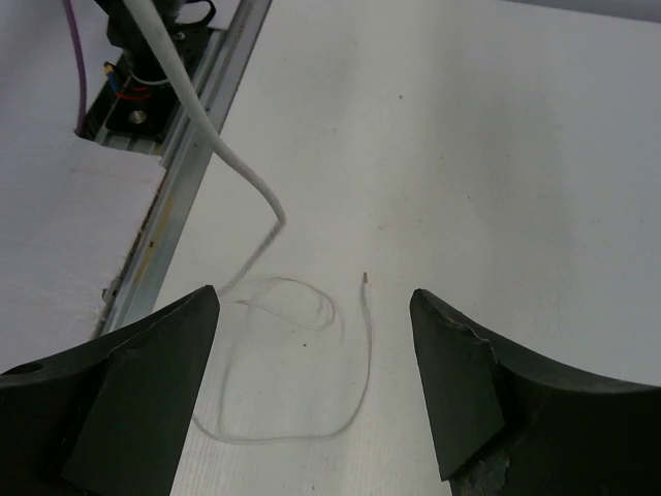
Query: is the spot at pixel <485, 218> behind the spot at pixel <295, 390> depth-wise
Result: yep
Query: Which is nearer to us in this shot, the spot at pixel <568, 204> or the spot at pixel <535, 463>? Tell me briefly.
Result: Pretty sure it's the spot at pixel <535, 463>.
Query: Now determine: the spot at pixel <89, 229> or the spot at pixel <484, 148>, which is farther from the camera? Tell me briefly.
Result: Probably the spot at pixel <484, 148>.
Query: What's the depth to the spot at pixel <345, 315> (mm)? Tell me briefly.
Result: It's about 389 mm away.
